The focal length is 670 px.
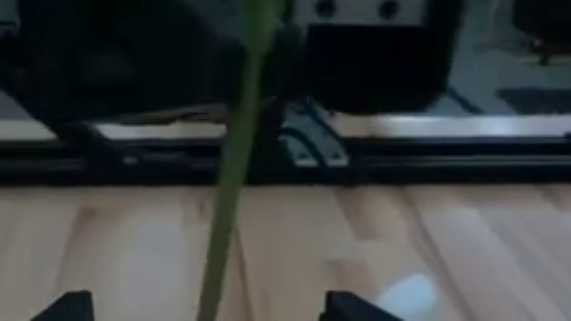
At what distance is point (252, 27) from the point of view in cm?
11.0

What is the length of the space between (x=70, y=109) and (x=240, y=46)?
0.191 ft

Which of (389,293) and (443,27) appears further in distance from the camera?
(389,293)

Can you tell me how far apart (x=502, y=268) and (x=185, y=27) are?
0.451 metres

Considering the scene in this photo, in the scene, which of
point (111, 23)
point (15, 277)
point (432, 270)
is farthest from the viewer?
point (432, 270)

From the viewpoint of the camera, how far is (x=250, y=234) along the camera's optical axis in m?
0.538

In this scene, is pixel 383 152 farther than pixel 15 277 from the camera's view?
Yes

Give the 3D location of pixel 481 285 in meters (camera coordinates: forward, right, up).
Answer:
(0.498, 0.134, -0.089)

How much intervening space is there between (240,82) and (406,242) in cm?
44.9

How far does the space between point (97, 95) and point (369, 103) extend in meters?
0.097

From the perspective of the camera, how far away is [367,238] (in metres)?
0.546

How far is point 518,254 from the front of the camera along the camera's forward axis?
1.779 ft

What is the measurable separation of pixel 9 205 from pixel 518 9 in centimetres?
436.9

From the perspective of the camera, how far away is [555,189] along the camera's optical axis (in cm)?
65.7

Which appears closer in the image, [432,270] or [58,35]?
[58,35]

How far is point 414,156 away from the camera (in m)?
0.674

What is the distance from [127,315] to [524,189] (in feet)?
1.298

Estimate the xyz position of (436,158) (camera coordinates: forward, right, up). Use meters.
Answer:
(0.670, 0.138, 0.001)

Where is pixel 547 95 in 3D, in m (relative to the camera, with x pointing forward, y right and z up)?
(3.597, 1.247, 0.312)

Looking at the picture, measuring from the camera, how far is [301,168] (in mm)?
619

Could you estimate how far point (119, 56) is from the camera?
0.135 metres

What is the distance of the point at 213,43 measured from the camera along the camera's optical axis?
0.111m

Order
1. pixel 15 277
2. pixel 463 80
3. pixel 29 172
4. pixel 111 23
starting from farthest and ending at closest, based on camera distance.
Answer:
pixel 463 80 → pixel 29 172 → pixel 15 277 → pixel 111 23
